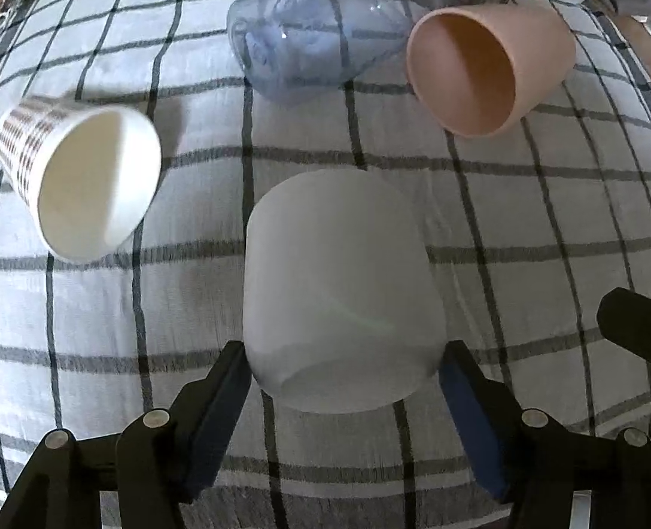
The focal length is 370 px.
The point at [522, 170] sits 7.6 inches from the camera.
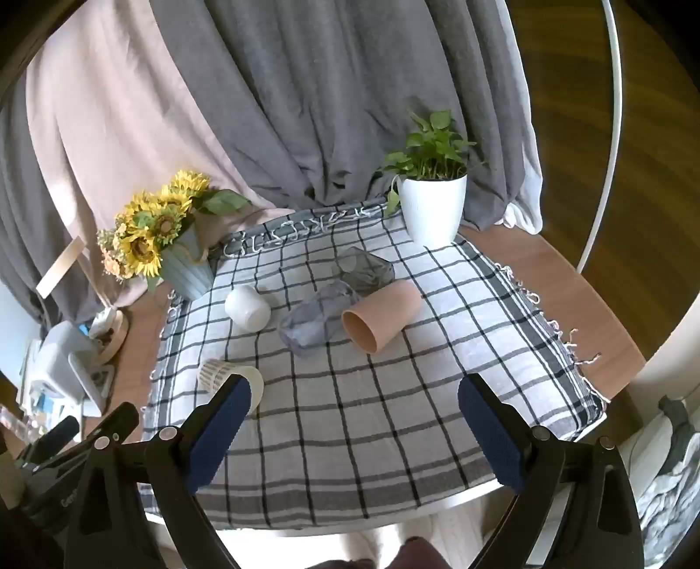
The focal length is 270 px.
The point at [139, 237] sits 13.7 inches from the camera.
